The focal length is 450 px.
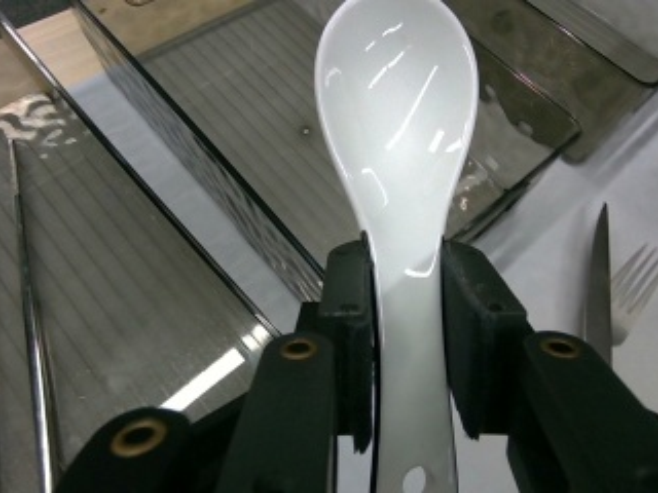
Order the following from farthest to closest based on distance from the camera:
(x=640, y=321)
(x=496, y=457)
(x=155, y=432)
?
(x=640, y=321) > (x=496, y=457) > (x=155, y=432)

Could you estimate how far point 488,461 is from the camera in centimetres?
21.6

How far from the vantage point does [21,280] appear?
250 mm

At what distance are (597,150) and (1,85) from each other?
391 millimetres

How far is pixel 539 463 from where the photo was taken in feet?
0.20

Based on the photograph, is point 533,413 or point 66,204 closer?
point 533,413

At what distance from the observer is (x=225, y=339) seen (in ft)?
0.78

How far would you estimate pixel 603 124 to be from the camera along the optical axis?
0.853 feet

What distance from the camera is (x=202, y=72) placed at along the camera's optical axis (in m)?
0.32

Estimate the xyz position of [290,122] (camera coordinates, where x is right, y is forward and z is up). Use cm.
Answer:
(-2.5, 30.2, 8.3)

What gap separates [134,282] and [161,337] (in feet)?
0.12

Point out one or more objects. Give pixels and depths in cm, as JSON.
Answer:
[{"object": "white spoon", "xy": [397, 132], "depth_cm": 9.2}]

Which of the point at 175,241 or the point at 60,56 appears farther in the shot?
the point at 60,56

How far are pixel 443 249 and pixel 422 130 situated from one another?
2.5 centimetres

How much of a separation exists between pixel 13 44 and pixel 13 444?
221 mm

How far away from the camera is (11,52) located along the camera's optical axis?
0.910 ft

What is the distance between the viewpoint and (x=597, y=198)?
28.5 centimetres

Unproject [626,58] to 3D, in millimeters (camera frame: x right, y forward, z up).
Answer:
(241, 341, 153)
